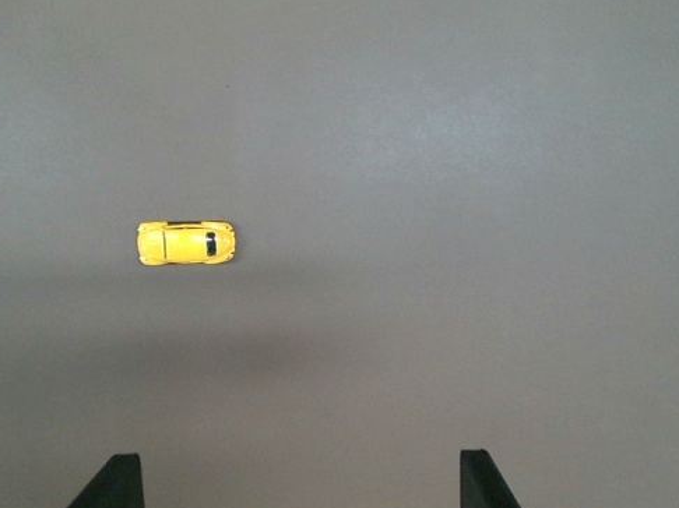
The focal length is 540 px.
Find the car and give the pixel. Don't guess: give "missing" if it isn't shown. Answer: (187, 243)
